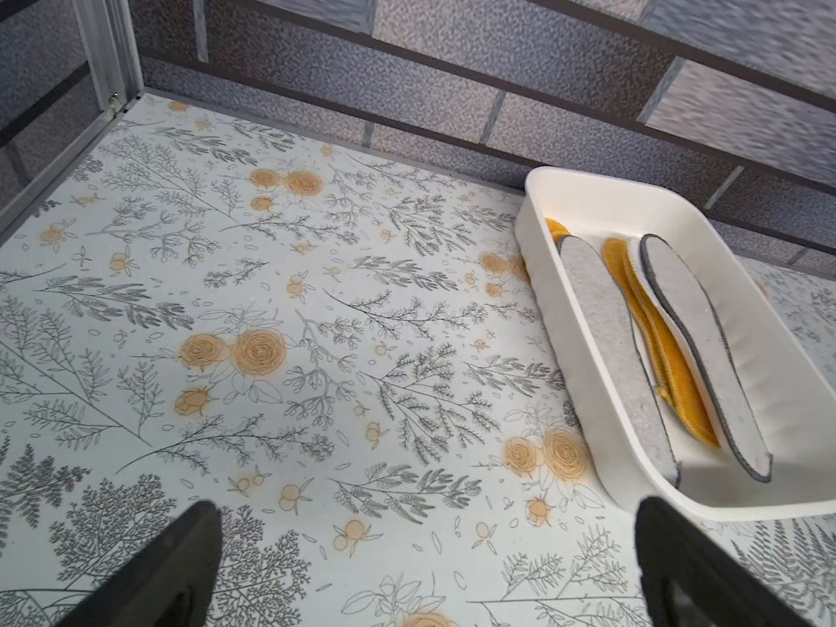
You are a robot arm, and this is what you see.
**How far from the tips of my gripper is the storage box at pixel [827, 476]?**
43.6 cm.

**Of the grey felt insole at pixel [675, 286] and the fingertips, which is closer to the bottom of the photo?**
The fingertips.

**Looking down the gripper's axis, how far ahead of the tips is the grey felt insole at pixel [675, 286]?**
33.6 cm.

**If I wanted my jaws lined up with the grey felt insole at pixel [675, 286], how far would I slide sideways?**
Right: 26.9 cm.

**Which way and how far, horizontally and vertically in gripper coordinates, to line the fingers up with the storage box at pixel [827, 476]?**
Right: 33.6 cm, down: 21.1 cm.

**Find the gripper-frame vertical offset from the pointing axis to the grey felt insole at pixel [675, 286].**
Down: 12.7 cm.

